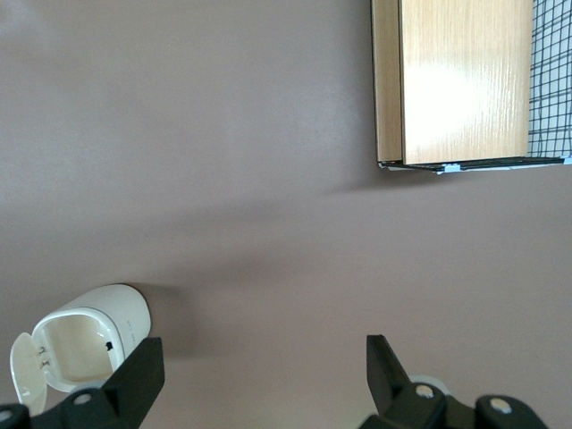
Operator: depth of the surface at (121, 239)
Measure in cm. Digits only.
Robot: 61.5
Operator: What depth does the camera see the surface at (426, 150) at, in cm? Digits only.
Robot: 43.0
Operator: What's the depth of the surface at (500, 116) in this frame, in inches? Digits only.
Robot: 16.6
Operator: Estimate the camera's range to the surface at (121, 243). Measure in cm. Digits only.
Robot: 61.7
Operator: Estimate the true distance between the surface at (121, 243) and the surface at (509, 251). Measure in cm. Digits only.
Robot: 69.6
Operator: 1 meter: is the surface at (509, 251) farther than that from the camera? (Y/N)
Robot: N.
